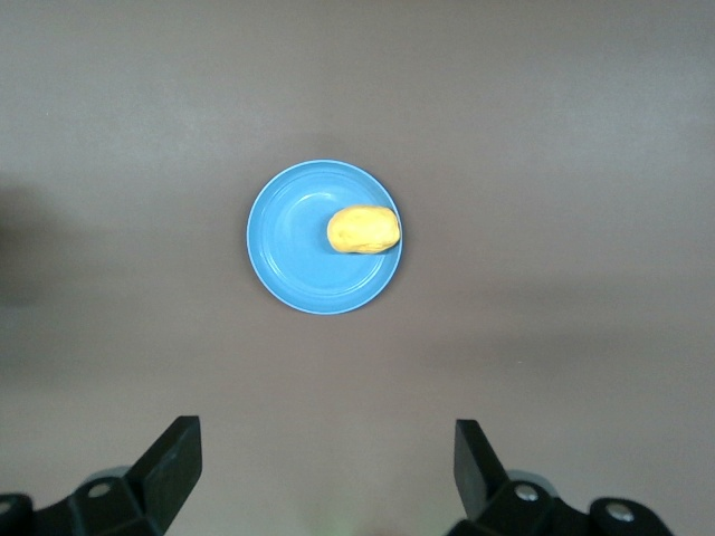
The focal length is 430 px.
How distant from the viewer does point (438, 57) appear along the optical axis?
534 millimetres

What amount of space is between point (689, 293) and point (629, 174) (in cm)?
18.7

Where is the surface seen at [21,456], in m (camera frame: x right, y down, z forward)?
(-0.507, 0.279, 0.642)

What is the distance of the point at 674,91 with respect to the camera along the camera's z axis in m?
0.538

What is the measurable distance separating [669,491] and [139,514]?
0.794m

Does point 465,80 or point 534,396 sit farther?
point 534,396

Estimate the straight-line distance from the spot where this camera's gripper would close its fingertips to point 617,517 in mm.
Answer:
97

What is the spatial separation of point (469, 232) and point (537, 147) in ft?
0.451

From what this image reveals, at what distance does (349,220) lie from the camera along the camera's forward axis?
53.1cm

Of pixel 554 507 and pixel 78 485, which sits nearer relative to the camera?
pixel 554 507

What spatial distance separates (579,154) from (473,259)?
0.623 ft

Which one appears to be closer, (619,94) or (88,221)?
(619,94)

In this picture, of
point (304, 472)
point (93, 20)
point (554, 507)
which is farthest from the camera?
point (304, 472)

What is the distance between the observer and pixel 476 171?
0.559 meters

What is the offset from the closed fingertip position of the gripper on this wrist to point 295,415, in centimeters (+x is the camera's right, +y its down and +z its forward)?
(-8.3, 15.2, 46.2)

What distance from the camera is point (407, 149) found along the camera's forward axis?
0.555 metres

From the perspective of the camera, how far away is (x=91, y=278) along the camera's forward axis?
0.592 m

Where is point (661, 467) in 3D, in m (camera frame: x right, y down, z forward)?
(0.446, 0.293, 0.633)

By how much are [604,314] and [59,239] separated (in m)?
0.753

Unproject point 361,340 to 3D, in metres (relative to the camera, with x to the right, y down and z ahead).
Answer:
(0.001, 0.098, 0.604)

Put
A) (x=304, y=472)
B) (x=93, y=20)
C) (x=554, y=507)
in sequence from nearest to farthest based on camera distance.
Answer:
1. (x=554, y=507)
2. (x=93, y=20)
3. (x=304, y=472)

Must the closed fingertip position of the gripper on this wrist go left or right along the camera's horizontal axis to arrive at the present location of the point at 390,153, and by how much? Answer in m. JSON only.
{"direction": "right", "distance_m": 0.050}

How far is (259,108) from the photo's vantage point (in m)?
0.548

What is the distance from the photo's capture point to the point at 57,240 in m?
0.583

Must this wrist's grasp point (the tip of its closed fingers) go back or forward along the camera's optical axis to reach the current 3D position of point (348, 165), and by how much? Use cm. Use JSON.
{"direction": "forward", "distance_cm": 37.5}

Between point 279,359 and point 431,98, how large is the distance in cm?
40.3

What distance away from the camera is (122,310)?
23.62 inches
